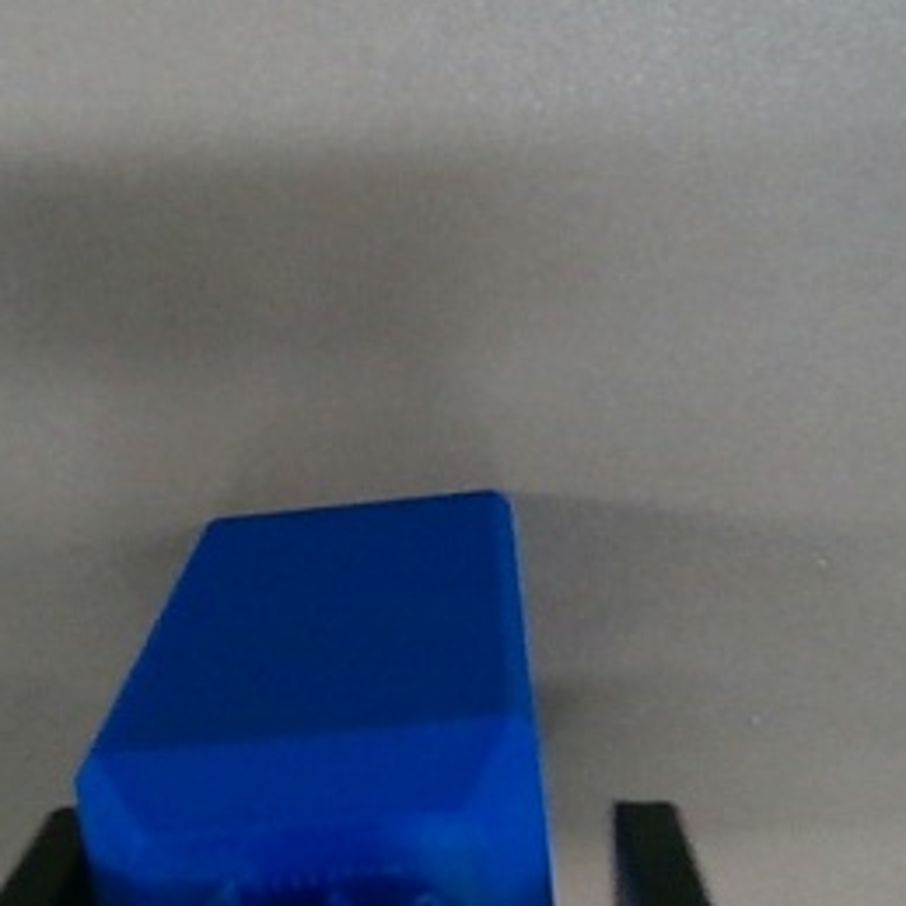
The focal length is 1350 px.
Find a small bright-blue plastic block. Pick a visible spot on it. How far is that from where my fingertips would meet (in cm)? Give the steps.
Where the fingertips would meet: at (375, 832), depth ≈ 15.5 cm
Small bright-blue plastic block: at (309, 778), depth ≈ 13.1 cm
Ahead = object depth − fingertip depth = 13.1 − 15.5 = -2.4 cm
Right of the fingertips ≈ -0.5 cm
Down from the fingertips ≈ -1.4 cm
Distance = √(ahead² + right² + down²) = √((-2.4)² + (-0.5)² + (-1.4)²) = 2.8 cm
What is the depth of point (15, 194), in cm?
18.5
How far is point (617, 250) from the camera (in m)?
0.188
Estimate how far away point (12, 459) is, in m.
0.195
